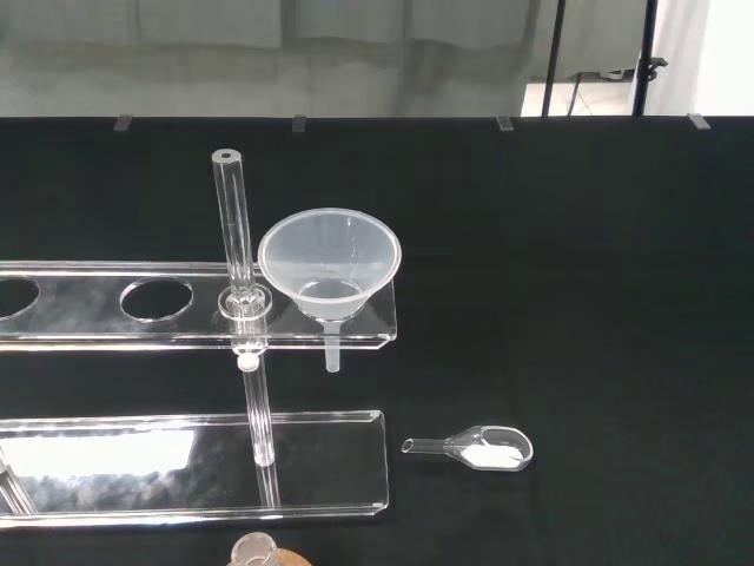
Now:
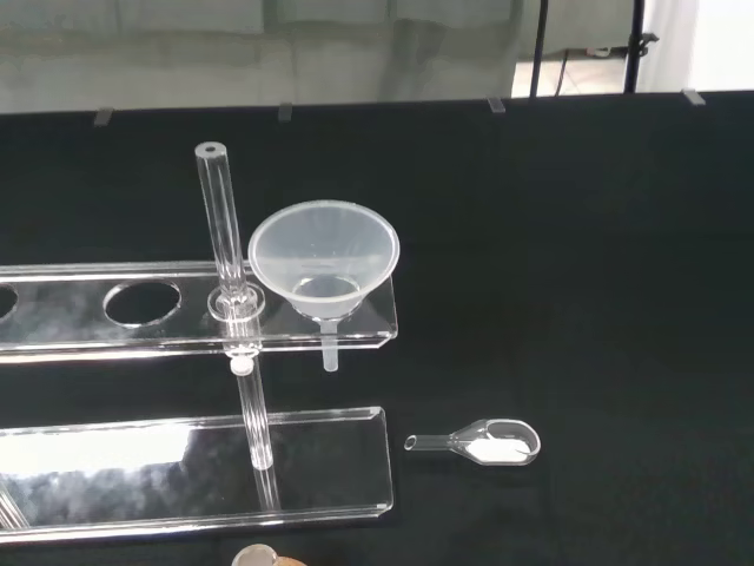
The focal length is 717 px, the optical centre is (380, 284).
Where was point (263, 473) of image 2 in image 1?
[264, 469]
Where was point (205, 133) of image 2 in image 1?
[220, 141]
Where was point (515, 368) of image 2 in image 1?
[512, 378]
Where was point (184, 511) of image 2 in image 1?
[188, 503]
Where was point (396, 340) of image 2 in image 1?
[395, 342]
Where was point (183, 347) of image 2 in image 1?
[193, 342]
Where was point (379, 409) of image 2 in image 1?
[379, 413]
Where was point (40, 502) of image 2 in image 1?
[51, 490]
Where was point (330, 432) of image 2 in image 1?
[331, 432]
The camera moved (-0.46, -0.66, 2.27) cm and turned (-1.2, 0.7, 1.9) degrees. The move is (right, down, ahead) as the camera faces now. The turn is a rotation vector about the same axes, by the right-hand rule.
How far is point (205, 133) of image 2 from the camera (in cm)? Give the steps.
In image 1: (220, 141)
Lens distortion: small
With the camera's turn undone = (220, 141) rotated by (1.2, -0.7, -1.9) degrees = (205, 130)
Parallax in y = 130 − 133 = -3 px, too small to triangulate
Depth ≈ 72.8 cm
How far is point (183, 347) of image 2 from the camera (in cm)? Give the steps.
In image 1: (193, 342)
Lens distortion: small
With the camera's turn undone = (193, 342) rotated by (1.2, -0.7, -1.9) degrees = (186, 333)
Parallax in y = 333 − 347 = -14 px
Pixels from centre = 333 − 284 = 49 px
Depth = (focal length × move down − pixels from centre × move ahead) / parallax = (717 × (-0.66) − 49 × 2.27) / (-14) = (-473.22 − 111.23) / (-14) = -584.45 / (-14) = 41.7 cm
